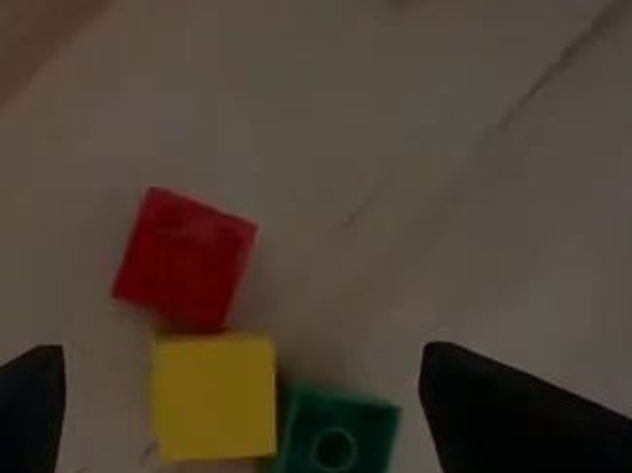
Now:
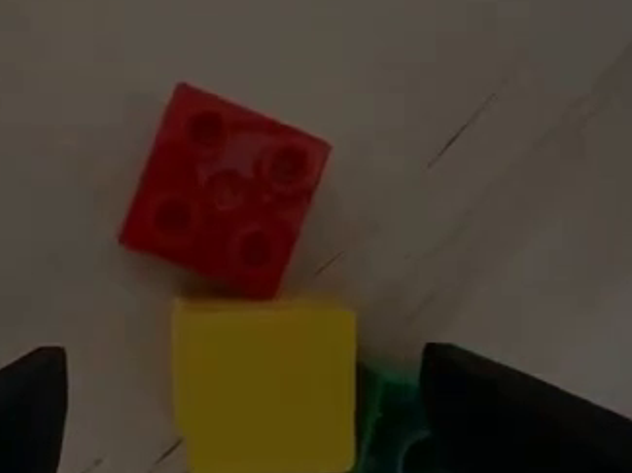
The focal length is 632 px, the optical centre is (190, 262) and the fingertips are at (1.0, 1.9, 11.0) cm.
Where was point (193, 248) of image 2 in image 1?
[162, 298]
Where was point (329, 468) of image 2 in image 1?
[259, 451]
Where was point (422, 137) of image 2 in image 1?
[327, 216]
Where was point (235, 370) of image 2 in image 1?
[191, 380]
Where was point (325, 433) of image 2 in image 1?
[255, 426]
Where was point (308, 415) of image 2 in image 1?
[242, 412]
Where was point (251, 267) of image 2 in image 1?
[203, 309]
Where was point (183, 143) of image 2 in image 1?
[155, 228]
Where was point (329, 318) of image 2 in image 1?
[257, 345]
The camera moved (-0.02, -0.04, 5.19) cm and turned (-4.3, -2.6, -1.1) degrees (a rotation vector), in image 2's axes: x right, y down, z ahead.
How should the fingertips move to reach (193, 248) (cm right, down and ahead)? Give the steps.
In image 1: (162, 298)
Lens distortion: small
Without the rotation = (162, 298) rotated by (4.3, 2.6, 1.1) degrees = (190, 250)
Shift in x = 190 - 193 = -3 px, too small to triangulate
Depth by eye ~ 11.5 cm
Right of the camera = (x - centre x) * depth / focal length = (193 - 190) * 11.5 / 632 = 0.1 cm
Down from the camera = (y - centre y) * depth / focal length = (248 - 262) * 11.5 / 632 = -0.3 cm
Offset = (right, down, depth) - fingertips = (0.1, -0.3, 11.5) - (1.0, 1.9, 11.0) = (-0.9, -2.2, 0.5) cm
Is that point where the fingertips would close? no
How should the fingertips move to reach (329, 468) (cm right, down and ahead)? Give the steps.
In image 1: (259, 451)
Lens distortion: small
Without the rotation = (259, 451) rotated by (4.3, 2.6, 1.1) degrees = (283, 403)
Shift in y = 403 - 468 = -65 px
Pixels from centre = 403 - 262 = 141 px
Depth = (focal length * move down - pixels from centre * move ahead) / shift = (632 * (-0.04) - 141 * 5.19) / (-65) = (-25.28 - 731.79) / (-65) = -757.07 / (-65) = 11.6 cm
Right of the camera = (x - centre x) * depth / focal length = (329 - 190) * 11.6 / 632 = 2.6 cm
Down from the camera = (y - centre y) * depth / focal length = (468 - 262) * 11.6 / 632 = 3.8 cm
Offset = (right, down, depth) - fingertips = (2.6, 3.8, 11.6) - (1.0, 1.9, 11.0) = (1.6, 1.9, 0.6) cm
Is that point where the fingertips would close? no
